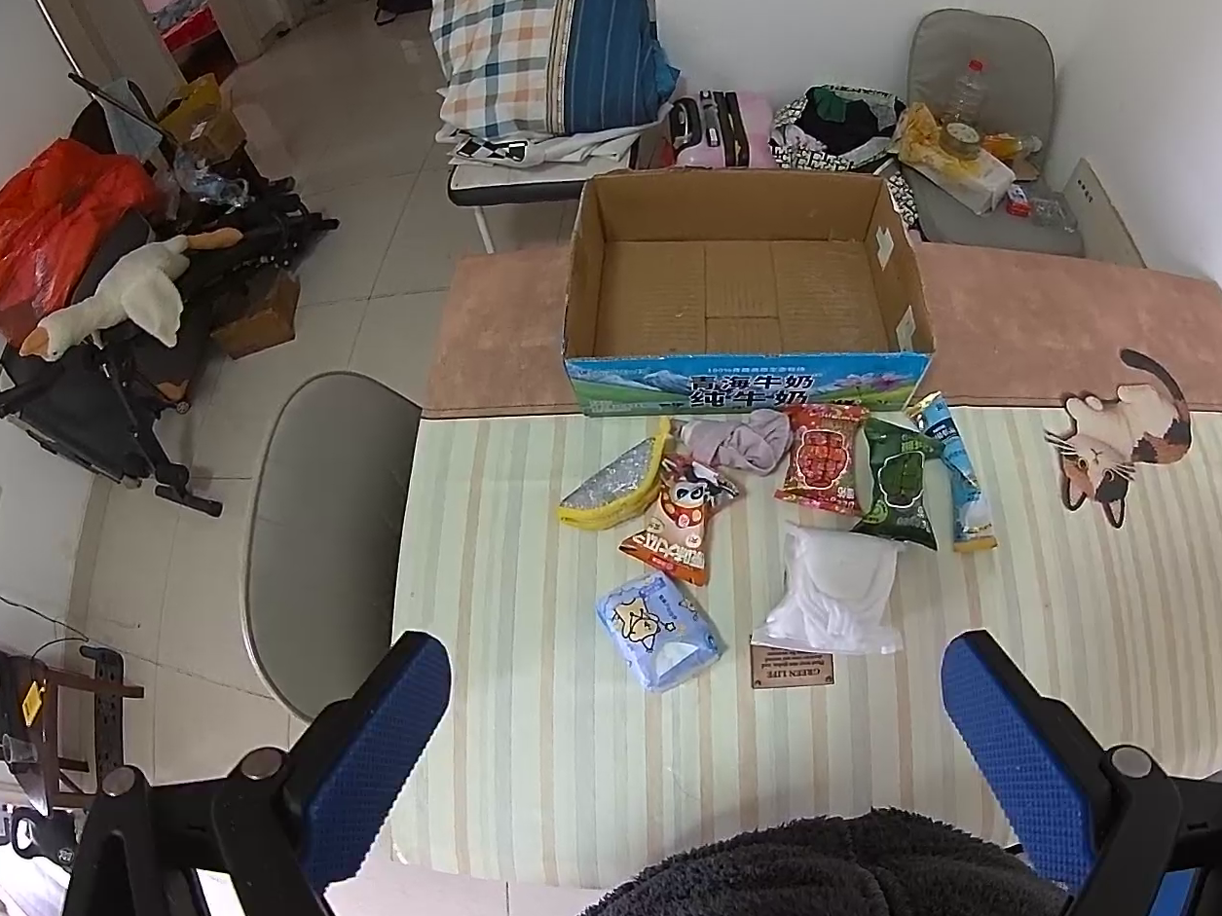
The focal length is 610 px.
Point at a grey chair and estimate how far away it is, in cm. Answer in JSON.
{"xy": [321, 519], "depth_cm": 48.4}
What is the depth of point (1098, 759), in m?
0.065
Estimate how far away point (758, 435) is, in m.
0.541
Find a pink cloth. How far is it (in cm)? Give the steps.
Pixel: (750, 441)
Edges: (682, 443), (790, 443)
Size in pixels = 790 - 682 = 108 px
Actual size: about 9.8 cm
Distance = focal length * actual size / size in pixels = 610 * 9.8 / 108 = 55.4 cm
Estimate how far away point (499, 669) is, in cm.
49.4
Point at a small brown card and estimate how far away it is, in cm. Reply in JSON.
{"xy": [794, 667], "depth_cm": 49.7}
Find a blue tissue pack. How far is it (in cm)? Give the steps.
Pixel: (659, 631)
Edges: (629, 581), (692, 677)
Size in pixels = sqrt((692 - 629)^2 + (677 - 581)^2) = 115 px
Actual size: about 9.8 cm
Distance = focal length * actual size / size in pixels = 610 * 9.8 / 115 = 52.0 cm
